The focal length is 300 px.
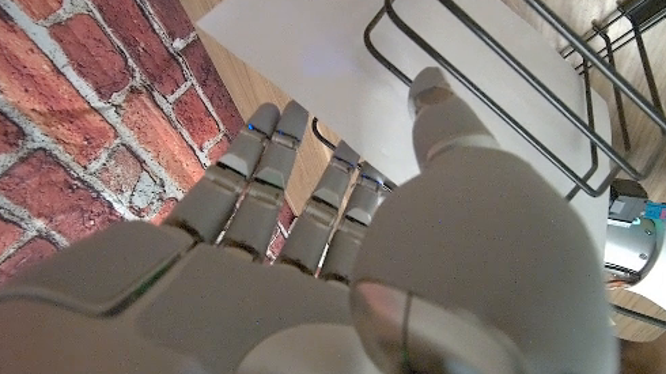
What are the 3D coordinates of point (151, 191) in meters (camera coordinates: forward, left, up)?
(0.449, 0.270, -0.006)

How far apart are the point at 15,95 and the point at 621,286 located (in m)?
0.631

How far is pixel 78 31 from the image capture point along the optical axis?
361 millimetres

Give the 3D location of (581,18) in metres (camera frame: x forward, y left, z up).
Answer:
(0.283, -0.227, 0.142)

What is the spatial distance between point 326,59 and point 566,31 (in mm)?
104

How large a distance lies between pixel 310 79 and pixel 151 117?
38.1cm

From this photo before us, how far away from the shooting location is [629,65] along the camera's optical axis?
0.947 feet

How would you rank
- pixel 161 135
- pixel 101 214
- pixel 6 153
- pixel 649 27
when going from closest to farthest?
pixel 649 27 < pixel 6 153 < pixel 101 214 < pixel 161 135

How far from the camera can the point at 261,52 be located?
149 mm

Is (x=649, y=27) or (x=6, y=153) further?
(x=6, y=153)

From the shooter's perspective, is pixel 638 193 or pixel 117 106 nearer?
pixel 638 193

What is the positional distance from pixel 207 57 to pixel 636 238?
0.591m

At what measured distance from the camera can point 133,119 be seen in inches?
16.42

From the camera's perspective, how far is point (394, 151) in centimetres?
16.1

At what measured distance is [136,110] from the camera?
418mm

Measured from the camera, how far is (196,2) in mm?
449

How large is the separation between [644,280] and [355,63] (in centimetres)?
31.1

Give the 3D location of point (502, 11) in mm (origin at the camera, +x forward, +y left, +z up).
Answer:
(265, -145, 139)

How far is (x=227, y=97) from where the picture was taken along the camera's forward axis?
1.838 ft

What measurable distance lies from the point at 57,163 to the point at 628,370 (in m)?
1.114

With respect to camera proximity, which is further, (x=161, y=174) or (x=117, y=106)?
(x=161, y=174)

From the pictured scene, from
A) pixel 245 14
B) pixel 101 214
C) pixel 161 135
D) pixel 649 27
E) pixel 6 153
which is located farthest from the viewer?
pixel 161 135

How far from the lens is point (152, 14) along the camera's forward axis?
1.423 feet
